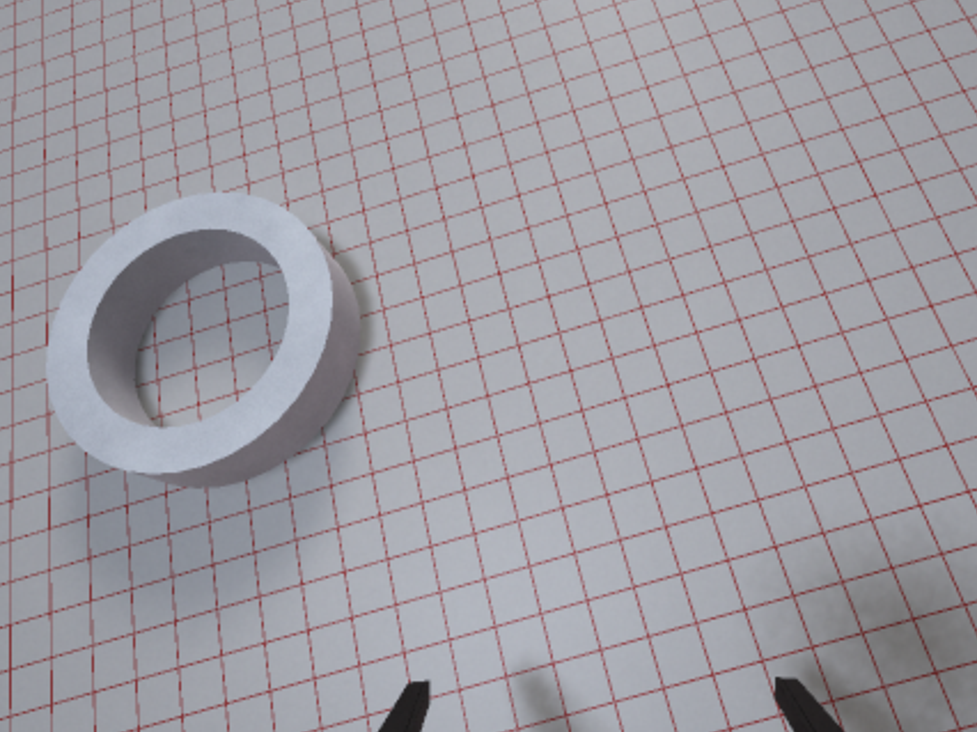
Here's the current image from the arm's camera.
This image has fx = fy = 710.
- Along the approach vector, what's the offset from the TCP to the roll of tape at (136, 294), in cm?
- About 12.1 centimetres.
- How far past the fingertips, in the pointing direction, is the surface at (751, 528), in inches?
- 2.5 inches.
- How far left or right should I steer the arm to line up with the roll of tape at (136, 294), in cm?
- Around 17.0 centimetres to the left.
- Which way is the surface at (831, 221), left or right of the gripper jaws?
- My answer: right.
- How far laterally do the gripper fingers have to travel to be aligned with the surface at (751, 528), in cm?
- Estimate: 5.1 centimetres to the right.
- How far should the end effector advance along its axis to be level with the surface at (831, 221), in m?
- 0.105 metres or so.
